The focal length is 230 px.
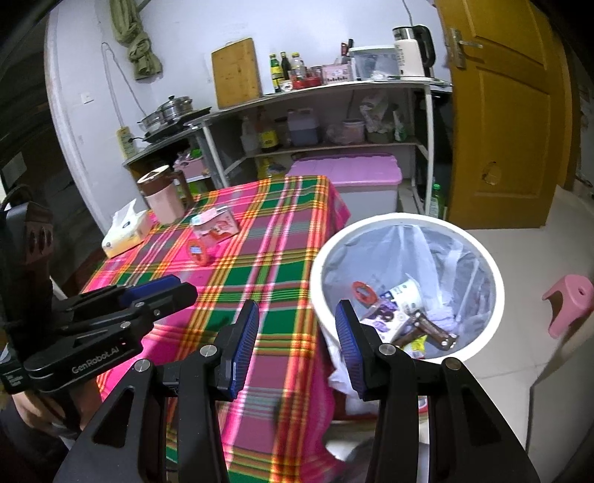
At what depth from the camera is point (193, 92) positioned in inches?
47.23

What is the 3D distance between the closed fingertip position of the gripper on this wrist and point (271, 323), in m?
0.126

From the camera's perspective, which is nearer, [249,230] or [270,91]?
[249,230]

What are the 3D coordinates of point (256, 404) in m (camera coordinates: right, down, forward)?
(-0.035, 0.142, 0.173)

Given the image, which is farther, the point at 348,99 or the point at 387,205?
the point at 348,99

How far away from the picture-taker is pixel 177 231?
1.558ft

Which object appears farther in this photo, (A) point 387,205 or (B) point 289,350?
(A) point 387,205

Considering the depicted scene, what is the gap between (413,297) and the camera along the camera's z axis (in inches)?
11.94

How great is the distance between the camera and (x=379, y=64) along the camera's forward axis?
736 mm

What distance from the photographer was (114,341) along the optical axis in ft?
0.275

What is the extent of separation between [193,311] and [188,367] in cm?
23.8

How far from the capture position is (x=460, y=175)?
79.0cm

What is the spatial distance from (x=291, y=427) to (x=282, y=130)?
1338mm

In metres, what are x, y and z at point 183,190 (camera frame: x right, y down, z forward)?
(-0.267, -0.142, 0.485)

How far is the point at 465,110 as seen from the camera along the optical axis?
60.1 cm

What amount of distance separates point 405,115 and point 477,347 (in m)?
1.248

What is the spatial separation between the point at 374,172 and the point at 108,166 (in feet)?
5.181

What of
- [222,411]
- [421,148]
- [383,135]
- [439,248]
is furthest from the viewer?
[383,135]

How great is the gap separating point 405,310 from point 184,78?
182.3cm

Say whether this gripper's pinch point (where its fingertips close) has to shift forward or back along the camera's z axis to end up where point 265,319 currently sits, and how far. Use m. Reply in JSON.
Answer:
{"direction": "forward", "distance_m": 0.120}

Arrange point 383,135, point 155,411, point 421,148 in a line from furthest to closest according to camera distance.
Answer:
1. point 383,135
2. point 421,148
3. point 155,411

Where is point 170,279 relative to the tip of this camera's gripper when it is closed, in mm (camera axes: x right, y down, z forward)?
(-110, -10, 49)

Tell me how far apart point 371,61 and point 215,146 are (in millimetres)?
886

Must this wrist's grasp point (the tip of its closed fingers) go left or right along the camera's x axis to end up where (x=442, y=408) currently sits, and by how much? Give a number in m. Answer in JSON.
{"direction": "right", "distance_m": 0.047}

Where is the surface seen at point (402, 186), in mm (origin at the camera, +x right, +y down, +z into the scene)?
(705, -414, 1340)

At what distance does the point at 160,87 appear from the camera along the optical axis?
119.1cm

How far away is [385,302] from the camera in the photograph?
0.299 metres
